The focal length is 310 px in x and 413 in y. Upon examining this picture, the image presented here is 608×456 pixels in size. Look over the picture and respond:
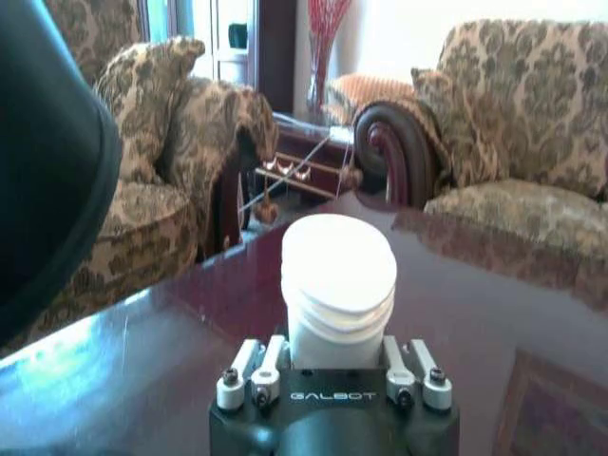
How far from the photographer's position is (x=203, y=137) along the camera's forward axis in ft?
2.904

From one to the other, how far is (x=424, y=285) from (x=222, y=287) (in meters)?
0.270

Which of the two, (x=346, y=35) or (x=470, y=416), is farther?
(x=346, y=35)

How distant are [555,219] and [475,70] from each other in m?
0.742

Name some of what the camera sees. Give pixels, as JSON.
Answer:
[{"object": "cup", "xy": [339, 285]}]

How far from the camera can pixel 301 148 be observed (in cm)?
142.8

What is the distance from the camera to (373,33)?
1964mm

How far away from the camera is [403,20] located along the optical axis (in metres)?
1.851

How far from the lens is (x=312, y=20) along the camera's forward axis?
1.941m

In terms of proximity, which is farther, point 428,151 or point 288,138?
point 288,138

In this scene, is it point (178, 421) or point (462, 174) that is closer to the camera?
point (178, 421)

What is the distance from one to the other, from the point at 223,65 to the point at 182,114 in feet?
4.844

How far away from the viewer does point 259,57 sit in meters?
2.058

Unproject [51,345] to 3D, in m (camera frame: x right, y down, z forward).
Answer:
(-0.232, 0.077, 0.277)

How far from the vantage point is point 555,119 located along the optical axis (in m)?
1.267

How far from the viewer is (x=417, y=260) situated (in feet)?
1.584

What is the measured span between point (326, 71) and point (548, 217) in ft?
4.845

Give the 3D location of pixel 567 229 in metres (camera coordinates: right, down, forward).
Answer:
(0.733, -0.007, 0.866)
